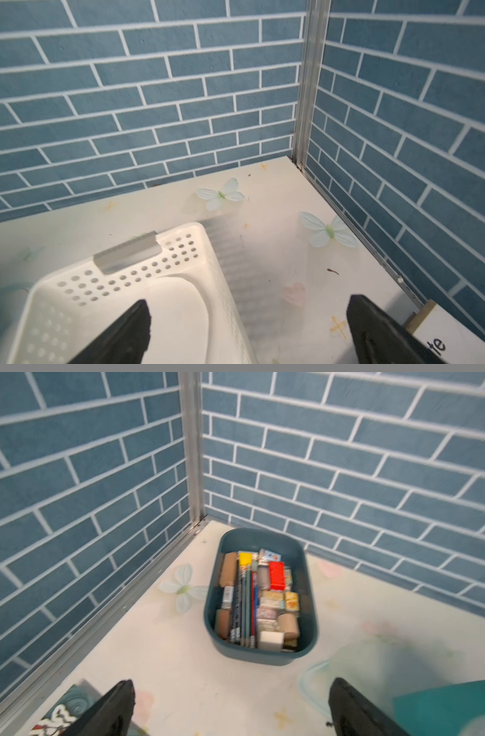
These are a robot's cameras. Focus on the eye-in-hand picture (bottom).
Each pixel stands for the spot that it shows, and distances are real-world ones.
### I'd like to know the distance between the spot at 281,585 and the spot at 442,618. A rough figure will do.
33 centimeters

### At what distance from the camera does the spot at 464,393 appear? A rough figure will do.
29 centimeters

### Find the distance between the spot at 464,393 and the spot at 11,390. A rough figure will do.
53 centimeters

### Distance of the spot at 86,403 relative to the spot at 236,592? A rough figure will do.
34 centimeters

